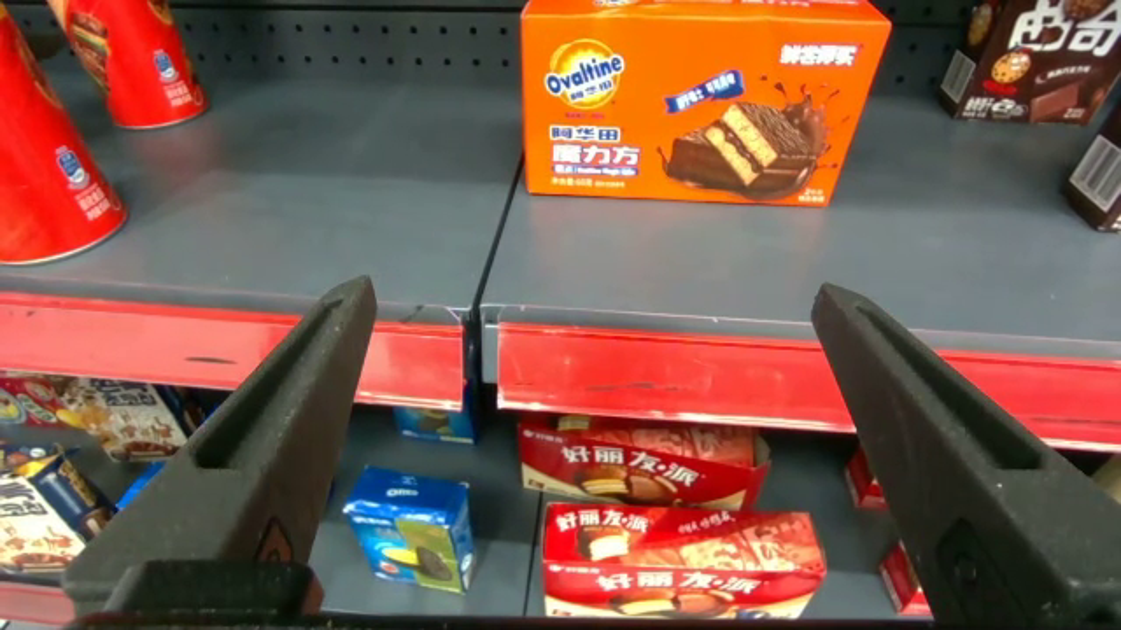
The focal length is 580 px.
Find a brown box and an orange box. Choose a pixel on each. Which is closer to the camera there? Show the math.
Brown box: at (1034, 63), depth ≈ 37.4 cm
Orange box: at (703, 97), depth ≈ 28.1 cm
Comparison: 28.1 < 37.4
Closer to the camera: orange box
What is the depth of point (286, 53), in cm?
46.8
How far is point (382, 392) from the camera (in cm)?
26.5
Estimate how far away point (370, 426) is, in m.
0.67
